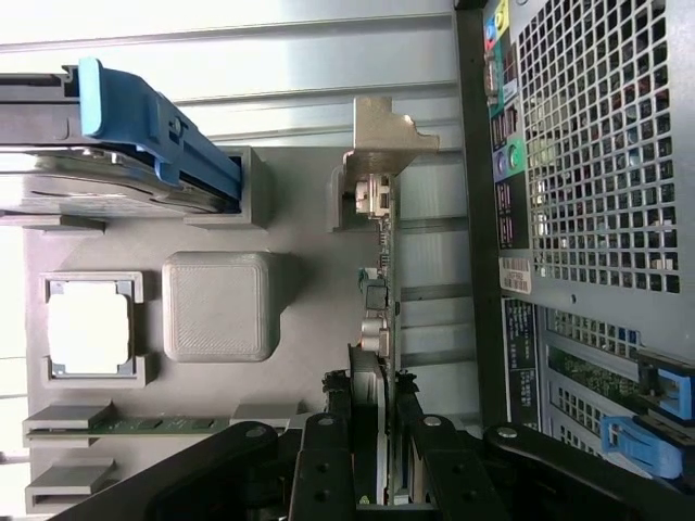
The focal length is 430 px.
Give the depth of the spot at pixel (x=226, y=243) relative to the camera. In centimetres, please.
24.8 centimetres.

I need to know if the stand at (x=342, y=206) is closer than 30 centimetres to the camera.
Yes.

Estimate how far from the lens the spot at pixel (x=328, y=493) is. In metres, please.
0.074 metres.

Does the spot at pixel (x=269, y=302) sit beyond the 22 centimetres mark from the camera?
No.

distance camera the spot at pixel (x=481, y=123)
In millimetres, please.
234 millimetres.

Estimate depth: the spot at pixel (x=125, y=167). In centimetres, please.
11.3 centimetres.

